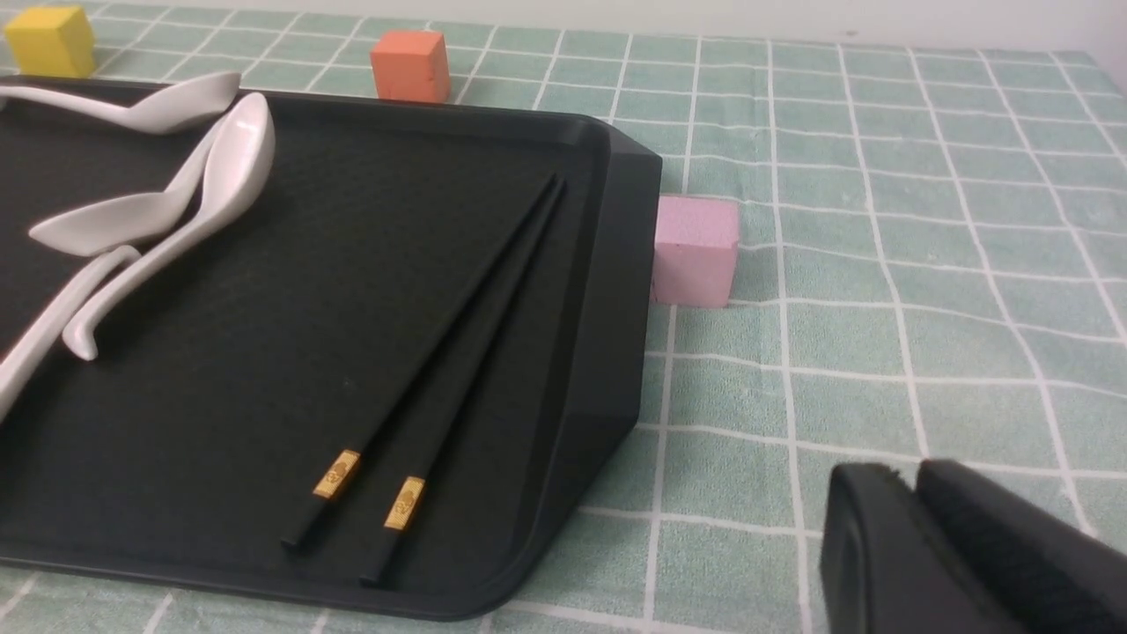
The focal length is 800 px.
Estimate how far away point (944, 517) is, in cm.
10.2
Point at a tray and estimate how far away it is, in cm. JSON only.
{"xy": [170, 441], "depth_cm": 27.8}
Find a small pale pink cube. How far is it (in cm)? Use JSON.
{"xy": [698, 221], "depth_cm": 32.3}
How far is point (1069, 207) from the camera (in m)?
0.384
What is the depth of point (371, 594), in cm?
23.2
